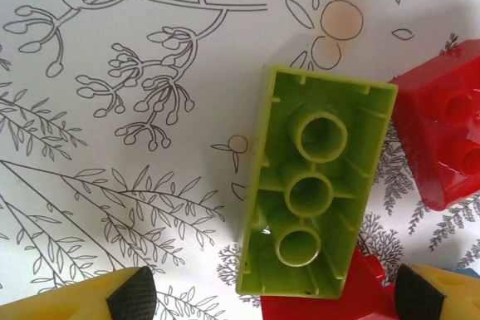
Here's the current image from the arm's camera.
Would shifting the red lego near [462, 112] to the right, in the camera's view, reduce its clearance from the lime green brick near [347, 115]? No
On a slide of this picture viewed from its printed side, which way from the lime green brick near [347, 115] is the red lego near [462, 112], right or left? Right
